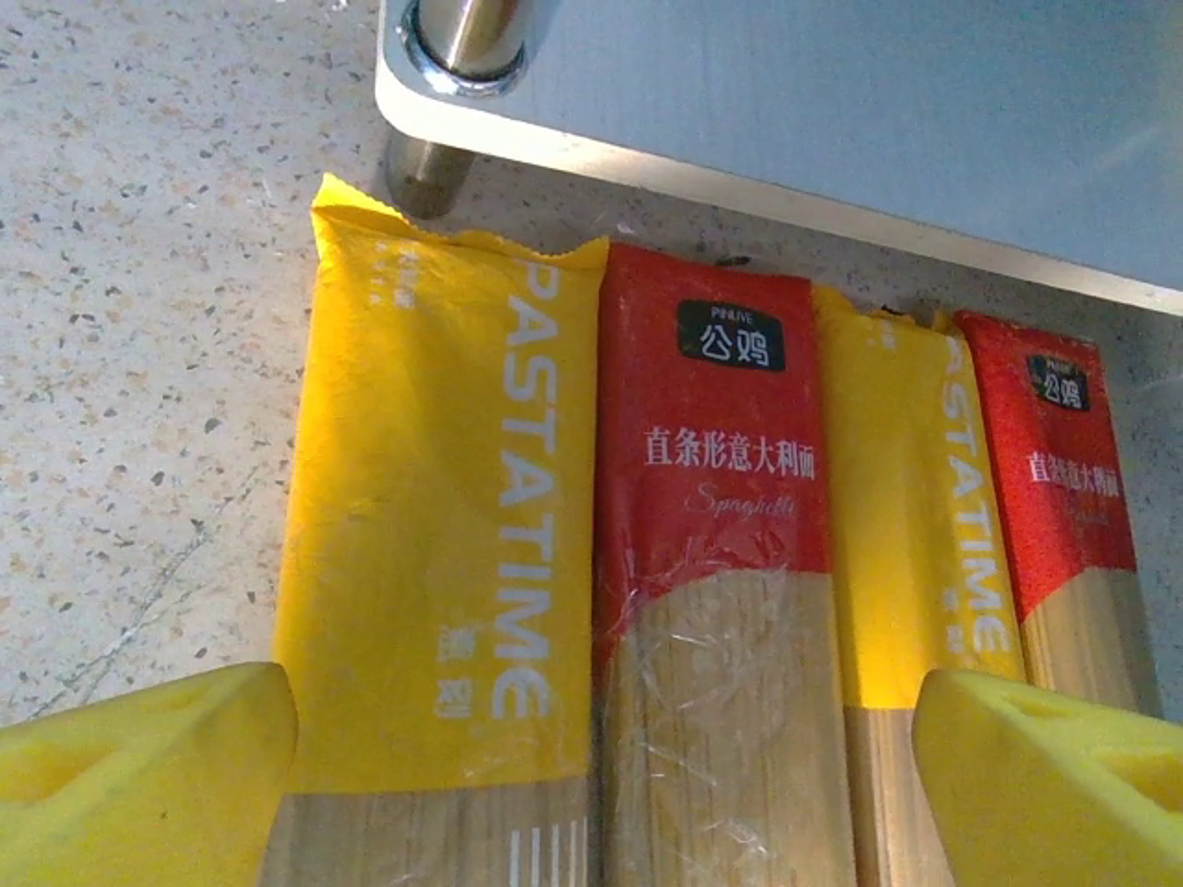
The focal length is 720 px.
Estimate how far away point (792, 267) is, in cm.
28.9
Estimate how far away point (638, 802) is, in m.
0.192
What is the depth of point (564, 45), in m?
0.187
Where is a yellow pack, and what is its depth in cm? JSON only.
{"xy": [433, 632], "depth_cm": 17.7}
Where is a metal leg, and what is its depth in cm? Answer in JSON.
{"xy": [466, 45], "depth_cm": 16.7}
